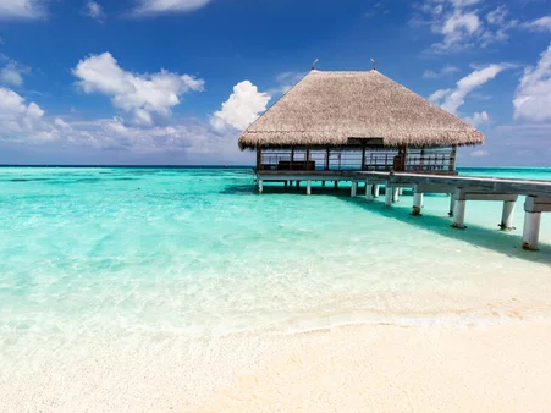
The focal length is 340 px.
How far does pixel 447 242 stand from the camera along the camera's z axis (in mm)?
6712

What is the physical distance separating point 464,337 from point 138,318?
2.89m

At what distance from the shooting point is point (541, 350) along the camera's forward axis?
275 centimetres

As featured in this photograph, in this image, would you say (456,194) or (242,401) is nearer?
(242,401)

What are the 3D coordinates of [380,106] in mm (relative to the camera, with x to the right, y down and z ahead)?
(4381, -4196, 15129)

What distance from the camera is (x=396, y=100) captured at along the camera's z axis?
15459 millimetres

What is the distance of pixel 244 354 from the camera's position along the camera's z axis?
2572 mm

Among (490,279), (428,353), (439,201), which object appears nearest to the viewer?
(428,353)

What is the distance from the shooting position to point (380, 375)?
2324 mm

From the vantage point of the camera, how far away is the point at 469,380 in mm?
2308

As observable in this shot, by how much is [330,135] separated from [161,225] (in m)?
8.16

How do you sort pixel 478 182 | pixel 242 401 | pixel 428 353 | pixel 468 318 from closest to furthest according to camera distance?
pixel 242 401 → pixel 428 353 → pixel 468 318 → pixel 478 182

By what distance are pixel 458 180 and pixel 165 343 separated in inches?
285

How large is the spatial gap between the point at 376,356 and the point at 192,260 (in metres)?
3.41

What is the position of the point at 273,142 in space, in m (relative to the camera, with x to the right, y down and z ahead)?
(-0.14, -2.52, 13.64)

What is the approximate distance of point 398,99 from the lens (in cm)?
1552

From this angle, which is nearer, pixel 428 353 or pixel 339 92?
pixel 428 353

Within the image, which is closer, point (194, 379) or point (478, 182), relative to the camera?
point (194, 379)

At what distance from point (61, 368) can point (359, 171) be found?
13.7 m

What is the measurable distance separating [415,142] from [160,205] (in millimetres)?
10096

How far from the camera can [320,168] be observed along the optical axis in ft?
56.4

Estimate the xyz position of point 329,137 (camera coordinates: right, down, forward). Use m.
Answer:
(2.07, -2.71, 13.87)

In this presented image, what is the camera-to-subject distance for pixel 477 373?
2.40 metres
